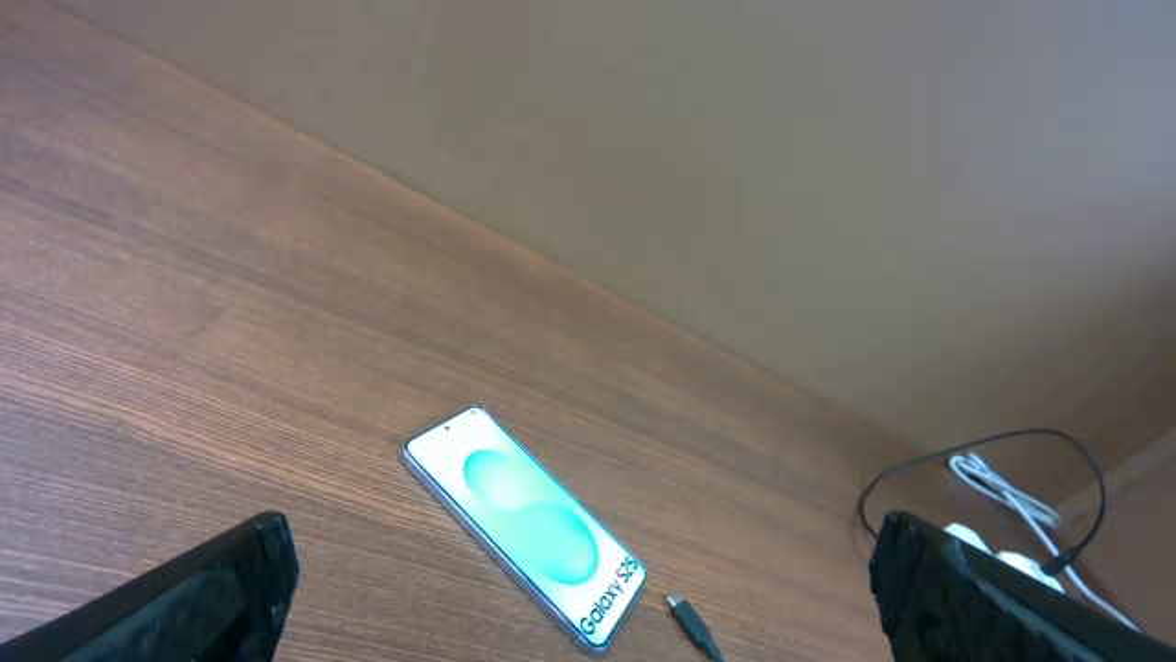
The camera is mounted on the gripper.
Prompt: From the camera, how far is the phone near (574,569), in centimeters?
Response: 31 cm or so.

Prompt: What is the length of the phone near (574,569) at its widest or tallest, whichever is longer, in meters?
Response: It's 0.14 m long.

